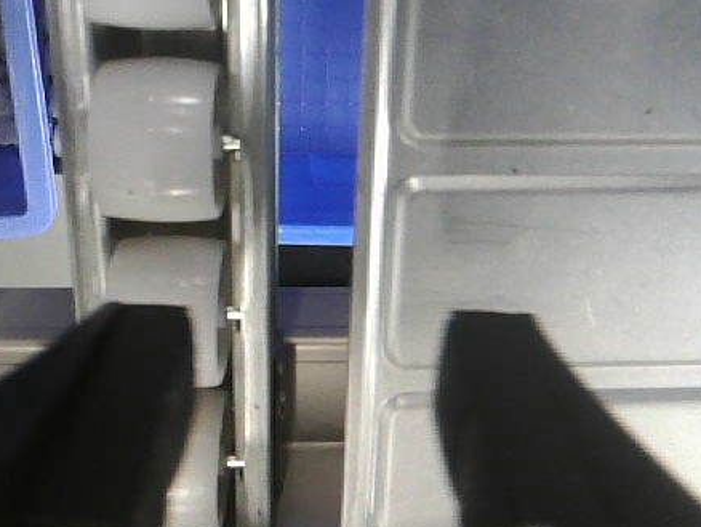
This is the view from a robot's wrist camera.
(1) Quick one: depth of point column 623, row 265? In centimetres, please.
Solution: Roughly 15.4 centimetres from the viewpoint.
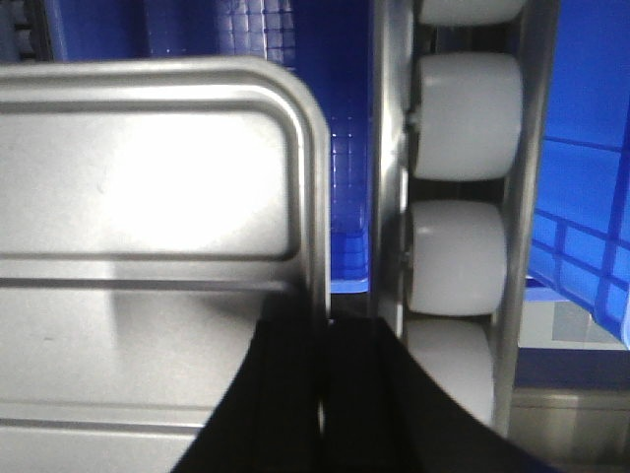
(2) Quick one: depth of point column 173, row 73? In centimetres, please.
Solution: Roughly 10.2 centimetres from the viewpoint.
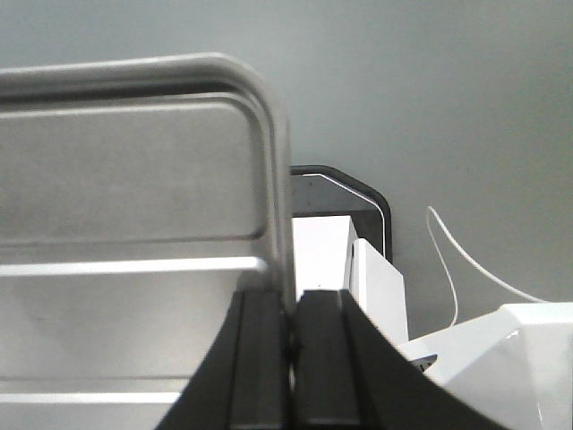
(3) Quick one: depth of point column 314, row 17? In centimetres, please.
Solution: Roughly 94.4 centimetres from the viewpoint.
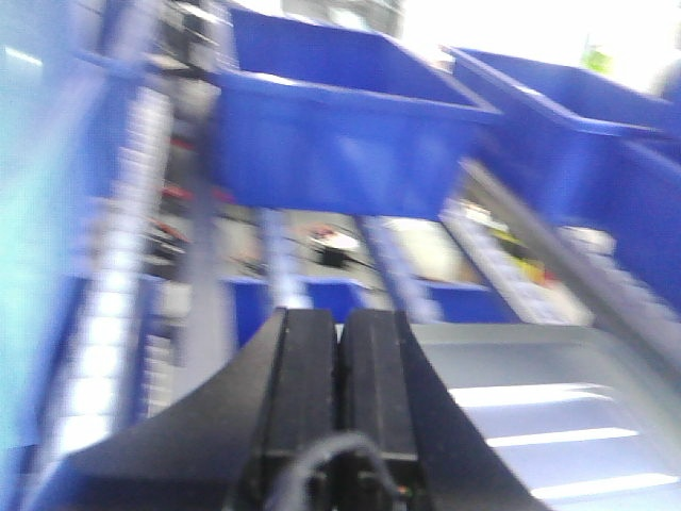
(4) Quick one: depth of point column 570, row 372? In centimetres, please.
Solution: Roughly 49.7 centimetres from the viewpoint.
